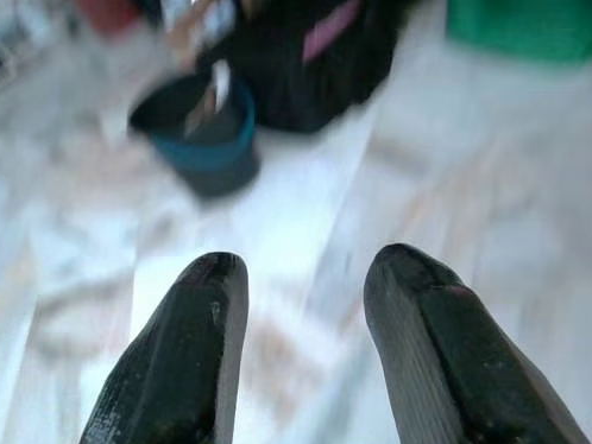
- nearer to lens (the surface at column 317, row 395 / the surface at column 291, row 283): the surface at column 317, row 395
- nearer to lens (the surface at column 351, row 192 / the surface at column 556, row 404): the surface at column 556, row 404
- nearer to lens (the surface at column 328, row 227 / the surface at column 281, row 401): the surface at column 281, row 401
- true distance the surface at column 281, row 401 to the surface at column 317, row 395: 7.1 cm
